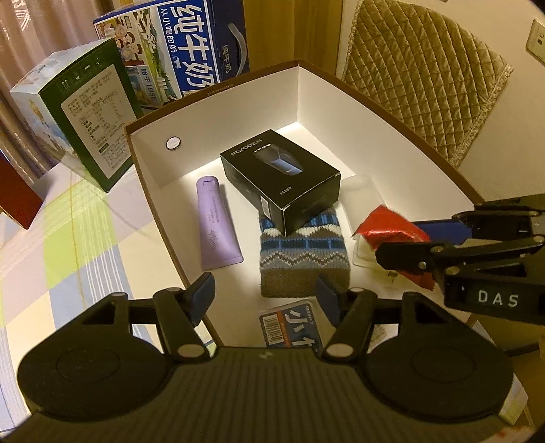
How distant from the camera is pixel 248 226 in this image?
302mm

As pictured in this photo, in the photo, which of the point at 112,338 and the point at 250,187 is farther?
the point at 250,187

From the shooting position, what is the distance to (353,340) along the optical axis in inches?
2.53

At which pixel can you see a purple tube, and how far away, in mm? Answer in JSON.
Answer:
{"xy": [216, 224], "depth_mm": 284}

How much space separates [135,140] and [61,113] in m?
0.12

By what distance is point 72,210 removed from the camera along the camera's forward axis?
1.084ft

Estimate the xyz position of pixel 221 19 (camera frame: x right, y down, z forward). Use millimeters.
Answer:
(-62, -272, 269)

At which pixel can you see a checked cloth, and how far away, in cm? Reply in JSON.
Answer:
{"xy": [68, 245], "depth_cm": 29.8}

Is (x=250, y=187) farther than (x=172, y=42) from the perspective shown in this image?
No

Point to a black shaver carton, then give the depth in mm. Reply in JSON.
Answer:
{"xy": [283, 177], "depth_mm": 258}

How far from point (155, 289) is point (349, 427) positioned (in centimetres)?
27.7

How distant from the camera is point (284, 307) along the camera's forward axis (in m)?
0.22

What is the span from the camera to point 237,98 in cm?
29.7

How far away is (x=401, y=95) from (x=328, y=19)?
1.022 ft

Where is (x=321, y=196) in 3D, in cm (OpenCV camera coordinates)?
(5.6, -2.2, 25.9)

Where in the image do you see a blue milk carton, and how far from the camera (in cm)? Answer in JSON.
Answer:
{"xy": [176, 44], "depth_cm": 30.1}

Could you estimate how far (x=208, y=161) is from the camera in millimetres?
351

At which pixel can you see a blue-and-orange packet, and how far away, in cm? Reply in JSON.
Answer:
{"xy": [289, 324], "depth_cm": 21.3}

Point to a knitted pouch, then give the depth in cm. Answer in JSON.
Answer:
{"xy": [302, 259], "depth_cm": 25.0}

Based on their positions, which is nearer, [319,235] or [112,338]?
[112,338]

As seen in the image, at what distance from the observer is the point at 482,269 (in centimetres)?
8.0

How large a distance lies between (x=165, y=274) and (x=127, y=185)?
6.59 inches

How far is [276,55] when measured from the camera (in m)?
0.56
